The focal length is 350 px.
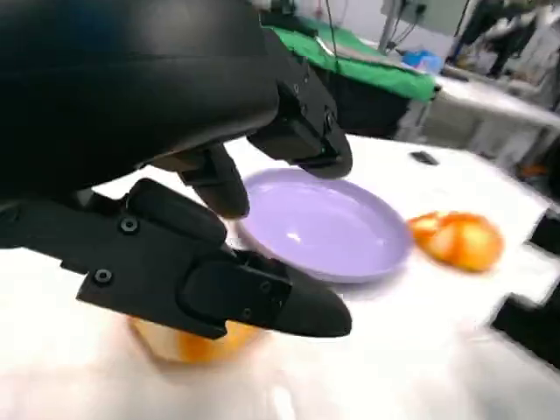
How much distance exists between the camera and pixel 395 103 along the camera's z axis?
1.010m

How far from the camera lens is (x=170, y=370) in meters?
0.225

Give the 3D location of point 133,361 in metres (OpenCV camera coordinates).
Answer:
(-0.099, 0.099, 0.224)

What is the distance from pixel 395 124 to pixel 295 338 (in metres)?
0.924

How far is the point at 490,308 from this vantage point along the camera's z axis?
35.0 cm

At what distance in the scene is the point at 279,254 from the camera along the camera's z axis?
12.11 inches

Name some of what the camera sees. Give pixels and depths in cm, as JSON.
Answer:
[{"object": "bread", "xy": [197, 344], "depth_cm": 22.4}]

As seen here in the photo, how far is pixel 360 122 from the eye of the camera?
102.7 centimetres

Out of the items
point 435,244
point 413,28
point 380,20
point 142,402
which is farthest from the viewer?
point 380,20

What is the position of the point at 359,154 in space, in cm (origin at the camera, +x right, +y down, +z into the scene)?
(13.8, -10.6, 63.9)

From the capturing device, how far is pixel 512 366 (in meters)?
0.291

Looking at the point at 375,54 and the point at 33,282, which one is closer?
the point at 33,282

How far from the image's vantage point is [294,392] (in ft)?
0.757

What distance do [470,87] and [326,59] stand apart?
2.463 ft

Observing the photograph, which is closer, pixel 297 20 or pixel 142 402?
pixel 142 402

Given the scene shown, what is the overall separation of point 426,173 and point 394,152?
8.7 cm

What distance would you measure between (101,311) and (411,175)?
0.529 meters

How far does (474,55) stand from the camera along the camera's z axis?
2.278 metres
